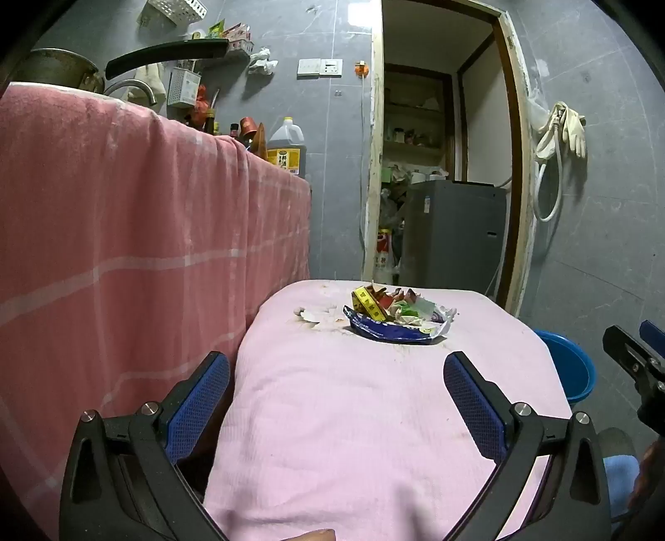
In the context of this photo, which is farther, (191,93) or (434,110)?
(434,110)

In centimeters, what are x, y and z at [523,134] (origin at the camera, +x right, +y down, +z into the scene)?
(86.7, -66.9, 77.8)

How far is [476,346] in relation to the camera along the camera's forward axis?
0.980 feet

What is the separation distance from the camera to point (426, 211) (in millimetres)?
1325

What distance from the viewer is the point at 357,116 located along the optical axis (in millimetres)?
803

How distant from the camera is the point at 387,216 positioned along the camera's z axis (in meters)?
1.876

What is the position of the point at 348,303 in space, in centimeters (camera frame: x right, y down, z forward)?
(2.6, 4.0, 45.3)

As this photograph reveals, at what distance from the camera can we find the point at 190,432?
0.068m

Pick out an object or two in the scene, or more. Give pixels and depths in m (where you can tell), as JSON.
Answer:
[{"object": "pink-covered table", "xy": [353, 416], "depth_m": 0.204}, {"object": "blue bucket", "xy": [570, 366]}]

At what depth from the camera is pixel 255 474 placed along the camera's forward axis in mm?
140

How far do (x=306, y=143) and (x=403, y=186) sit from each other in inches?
44.38

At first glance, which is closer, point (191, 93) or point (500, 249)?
point (191, 93)

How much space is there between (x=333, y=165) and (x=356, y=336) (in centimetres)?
72.6

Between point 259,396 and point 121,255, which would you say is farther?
point 259,396

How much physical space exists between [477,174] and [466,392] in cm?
202.5

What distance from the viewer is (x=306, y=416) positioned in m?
0.203

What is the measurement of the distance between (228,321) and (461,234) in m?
1.302

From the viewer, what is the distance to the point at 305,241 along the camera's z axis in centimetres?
79.6
